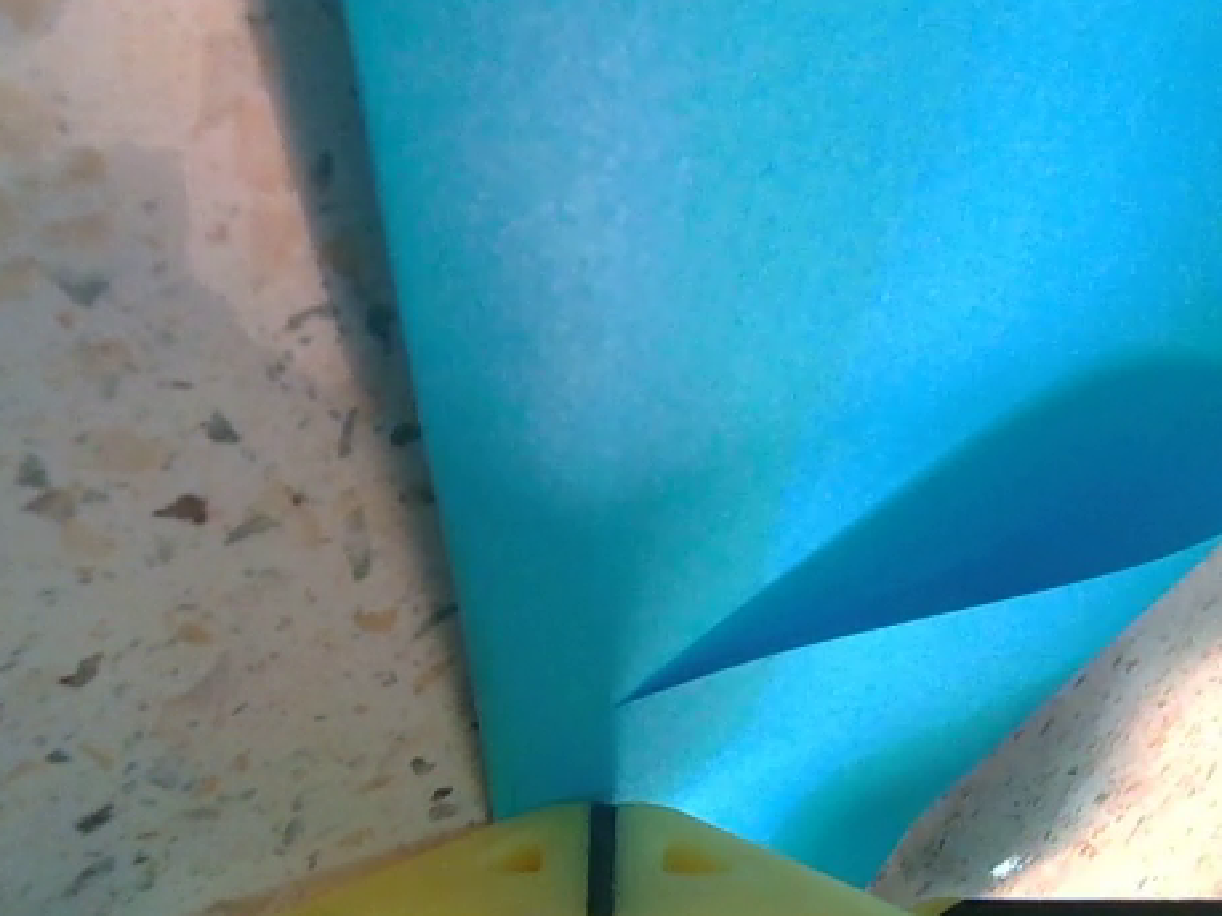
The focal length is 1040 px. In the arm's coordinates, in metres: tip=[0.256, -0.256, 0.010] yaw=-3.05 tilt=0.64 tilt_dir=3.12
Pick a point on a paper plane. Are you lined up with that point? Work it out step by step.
Paper plane: at (802, 211)
Where the gripper would land if lowered vertically: (587, 839)
Offset right in the image ≈ 0.019 m
Offset up in the image ≈ 0.054 m
Image right, in the arm's axes = (cos(yaw), sin(yaw)) = (cos(-3.05), sin(-3.05)) = (-0.996, -0.091)
Image up, in the arm's axes = (-sin(yaw), cos(yaw)) = (0.091, -0.996)
Move = offset right × image right + offset up × image up = 0.019 × (-0.996, -0.091) + 0.054 × (0.091, -0.996) = (-0.014, -0.056) m
Goal = tip + move = (0.256, -0.256) + (-0.014, -0.056) = (0.242, -0.312) m
Distance to move = √((-0.014)² + (-0.056)²) = 0.058 m
Lined up (within 0.02 m)? 0.058 ≥ 0.02, so no
